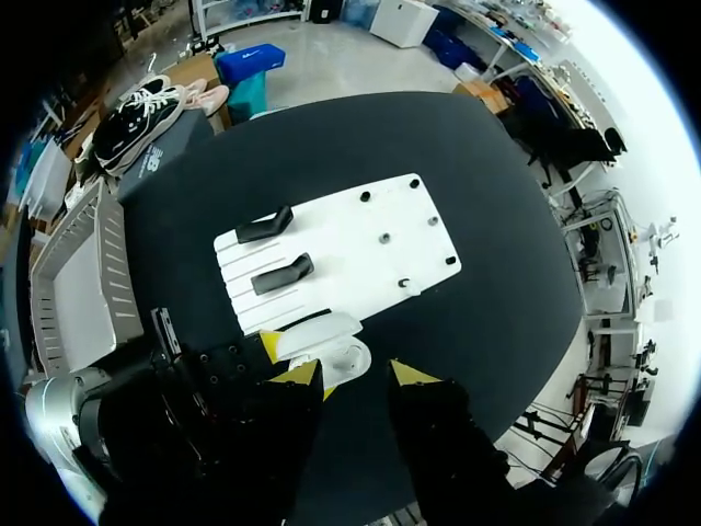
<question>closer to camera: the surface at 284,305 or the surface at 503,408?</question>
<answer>surface at 284,305</answer>
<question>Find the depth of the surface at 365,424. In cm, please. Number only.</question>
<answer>26.0</answer>
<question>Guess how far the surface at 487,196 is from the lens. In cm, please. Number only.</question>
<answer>35.3</answer>
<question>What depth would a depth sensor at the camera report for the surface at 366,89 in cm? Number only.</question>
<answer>128.0</answer>
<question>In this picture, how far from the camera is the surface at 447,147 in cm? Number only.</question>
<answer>35.0</answer>
